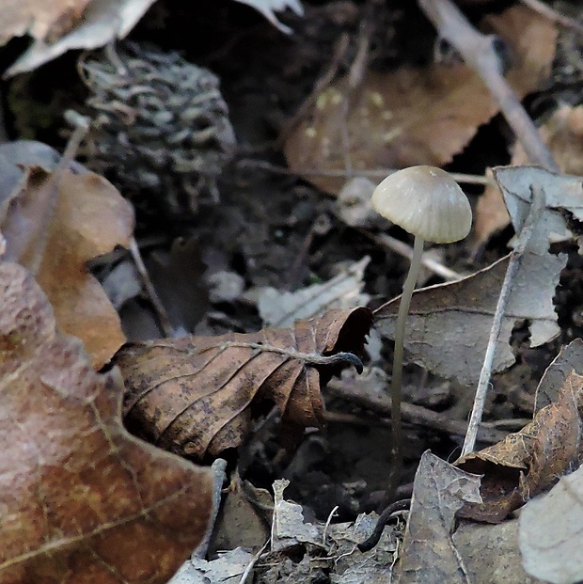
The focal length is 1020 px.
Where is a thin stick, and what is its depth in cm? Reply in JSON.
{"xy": [499, 316], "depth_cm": 16.0}
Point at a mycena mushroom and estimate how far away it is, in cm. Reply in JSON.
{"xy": [425, 222], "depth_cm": 14.3}
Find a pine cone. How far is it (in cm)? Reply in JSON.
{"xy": [157, 126], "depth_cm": 19.1}
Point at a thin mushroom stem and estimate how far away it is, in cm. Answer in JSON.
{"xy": [398, 365], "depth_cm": 15.4}
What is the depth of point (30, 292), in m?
0.135
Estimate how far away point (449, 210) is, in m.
0.143
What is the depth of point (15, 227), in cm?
15.9
